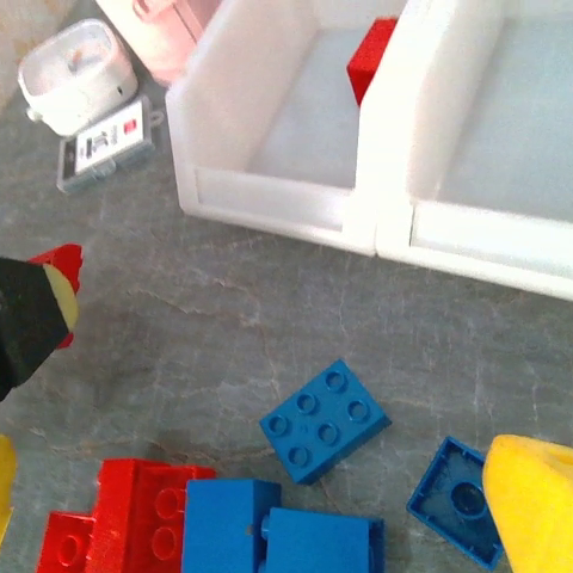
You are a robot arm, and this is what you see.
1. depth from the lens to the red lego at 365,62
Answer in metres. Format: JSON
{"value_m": 0.253}
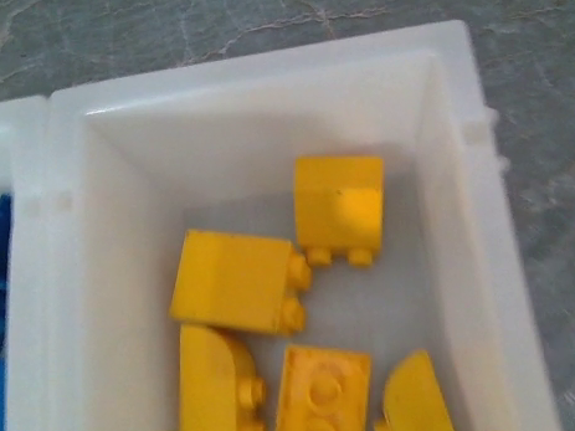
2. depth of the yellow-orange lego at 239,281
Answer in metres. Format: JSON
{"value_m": 0.168}
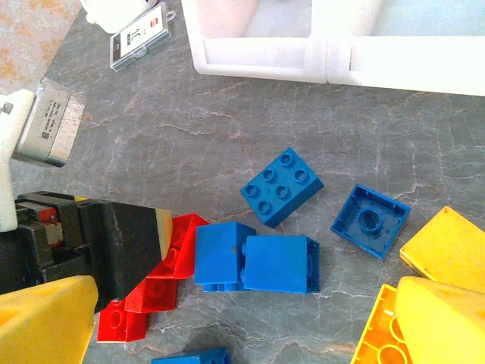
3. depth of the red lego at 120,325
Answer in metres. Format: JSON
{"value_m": 0.220}
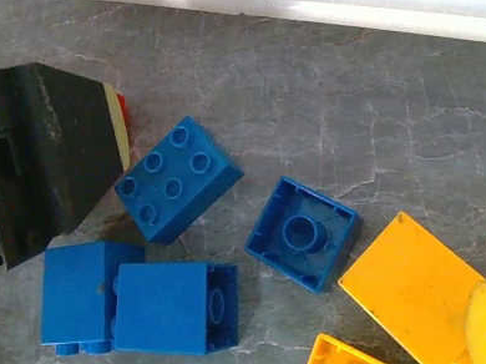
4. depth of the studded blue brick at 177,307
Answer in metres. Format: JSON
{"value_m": 0.178}
